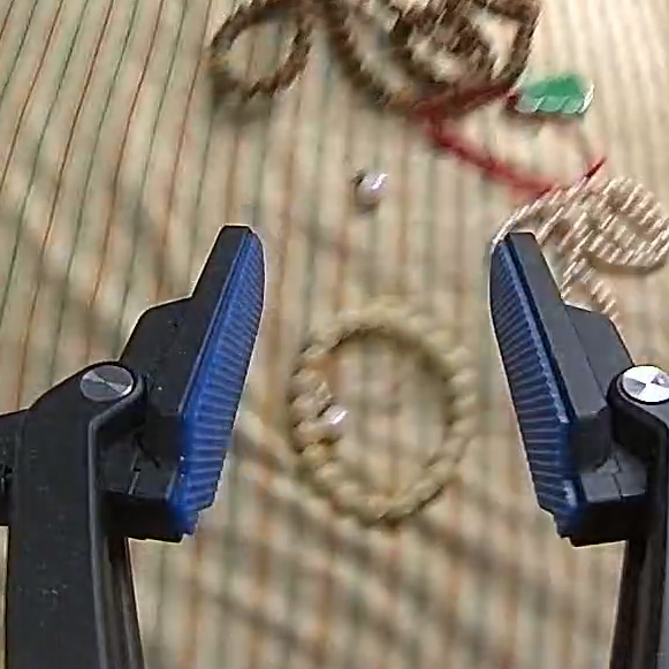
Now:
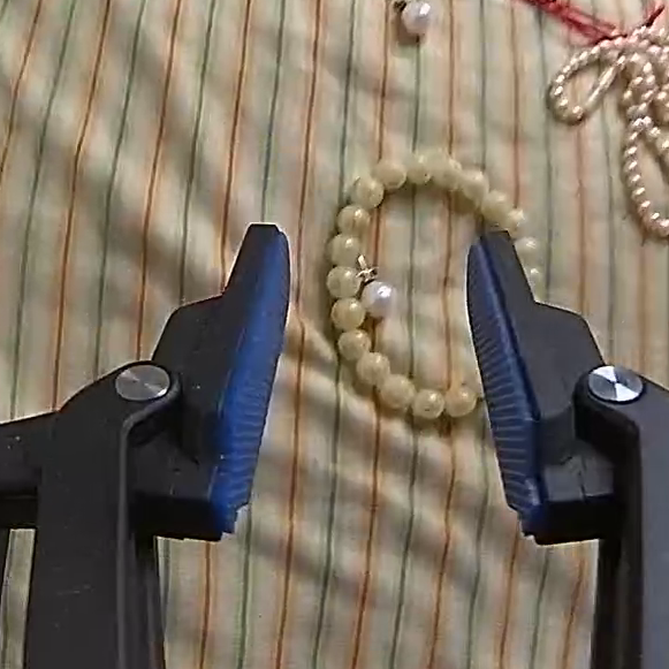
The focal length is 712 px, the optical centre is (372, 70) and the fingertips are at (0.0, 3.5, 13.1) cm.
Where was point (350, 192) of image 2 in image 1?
[312, 335]
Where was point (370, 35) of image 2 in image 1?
[333, 203]
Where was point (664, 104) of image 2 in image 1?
[600, 250]
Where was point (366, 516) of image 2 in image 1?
[322, 591]
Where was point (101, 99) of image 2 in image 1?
[111, 260]
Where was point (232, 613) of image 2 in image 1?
[209, 663]
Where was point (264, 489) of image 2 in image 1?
[239, 568]
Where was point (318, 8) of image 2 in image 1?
[289, 181]
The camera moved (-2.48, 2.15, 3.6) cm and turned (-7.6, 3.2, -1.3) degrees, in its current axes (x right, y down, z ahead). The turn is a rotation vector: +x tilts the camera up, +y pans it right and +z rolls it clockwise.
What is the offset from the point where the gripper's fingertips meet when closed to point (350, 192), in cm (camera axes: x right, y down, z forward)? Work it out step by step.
Match in image 1: (312, 335)
Lens distortion: large, but it mostly cancels out here
With the camera's turn undone = (312, 335) rotated by (7.6, -3.2, 1.3) degrees = (270, 231)
Disparity in x = 270 − 350 = -80 px
Pixels from centre = 270 − 372 = -102 px
Depth = (focal length × move right − pixels from centre × move ahead) / disparity = (712 × (-2.48) − (-102) × 3.6) / (-80) = (-1765.76 − (-367.2)) / (-80) = -1398.56 / (-80) = 17.5 cm
Right of the camera = (x − centre x) × depth / focal length = (350 − 372) × 17.5 / 712 = -0.5 cm
Down from the camera = (y − centre y) × depth / focal length = (192 − 70) × 17.5 / 712 = 3.0 cm
Offset = (right, down, depth) − fingertips = (-0.5, 3.0, 17.5) − (0.0, 3.5, 13.1) = (-0.5, -0.5, 4.4) cm
Would the fingertips close on that exact spot? no
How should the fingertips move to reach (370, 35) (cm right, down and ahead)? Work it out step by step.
Match in image 1: (333, 203)
Lens distortion: small
With the camera's turn undone = (333, 203) rotated by (7.6, -3.2, 1.3) degrees = (292, 106)
Disparity in x = 292 − 370 = -78 px
Pixels from centre = 292 − 372 = -80 px
Depth = (focal length × move right − pixels from centre × move ahead) / disparity = (712 × (-2.48) − (-80) × 3.6) / (-78) = (-1765.76 − (-288)) / (-78) = -1477.76 / (-78) = 18.9 cm
Right of the camera = (x − centre x) × depth / focal length = (370 − 372) × 18.9 / 712 = -0.1 cm
Down from the camera = (y − centre y) × depth / focal length = (35 − 70) × 18.9 / 712 = -0.9 cm
Offset = (right, down, depth) − fingertips = (-0.1, -0.9, 18.9) − (0.0, 3.5, 13.1) = (-0.1, -4.4, 5.8) cm
Would the fingertips close on that exact spot? no
